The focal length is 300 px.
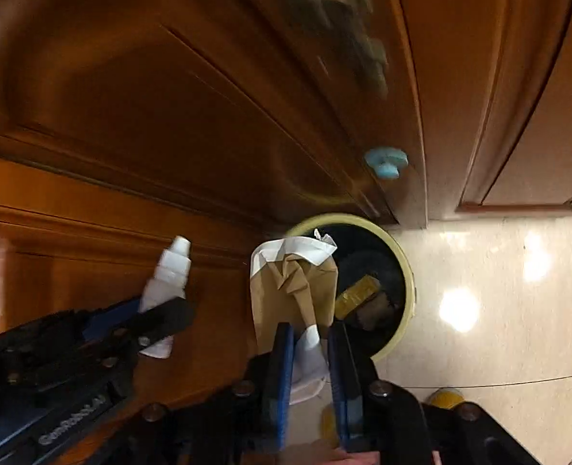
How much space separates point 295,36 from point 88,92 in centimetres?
13.6

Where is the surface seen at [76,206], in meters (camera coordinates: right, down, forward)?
(-0.254, -0.036, 0.291)

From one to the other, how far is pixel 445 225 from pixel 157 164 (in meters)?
0.552

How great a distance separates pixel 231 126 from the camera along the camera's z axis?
0.211m

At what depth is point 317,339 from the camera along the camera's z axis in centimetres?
11.9

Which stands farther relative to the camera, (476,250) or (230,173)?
(476,250)

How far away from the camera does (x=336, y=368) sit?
0.297ft

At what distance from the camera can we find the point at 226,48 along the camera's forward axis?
0.126 meters

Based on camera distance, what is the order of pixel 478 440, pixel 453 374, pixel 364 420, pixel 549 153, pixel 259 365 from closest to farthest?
pixel 478 440 < pixel 364 420 < pixel 259 365 < pixel 549 153 < pixel 453 374

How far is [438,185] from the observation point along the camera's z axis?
322 mm

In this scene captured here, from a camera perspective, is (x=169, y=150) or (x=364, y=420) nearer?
(x=364, y=420)

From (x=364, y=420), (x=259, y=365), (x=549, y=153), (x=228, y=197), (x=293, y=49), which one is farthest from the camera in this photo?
(x=228, y=197)

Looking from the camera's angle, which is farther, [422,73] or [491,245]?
[491,245]

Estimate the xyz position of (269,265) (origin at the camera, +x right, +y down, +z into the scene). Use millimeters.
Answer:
(-9, 17, 152)

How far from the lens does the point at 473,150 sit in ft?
0.756

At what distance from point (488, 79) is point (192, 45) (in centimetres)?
17.1

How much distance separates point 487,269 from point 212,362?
22.96 inches

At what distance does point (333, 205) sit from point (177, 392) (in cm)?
39.1

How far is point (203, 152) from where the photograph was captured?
0.863ft

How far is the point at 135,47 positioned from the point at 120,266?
30.7 cm

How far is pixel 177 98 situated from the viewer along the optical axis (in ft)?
0.558

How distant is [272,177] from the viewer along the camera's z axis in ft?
1.097

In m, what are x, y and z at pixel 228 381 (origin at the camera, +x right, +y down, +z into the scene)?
(-0.117, 0.287, 0.516)
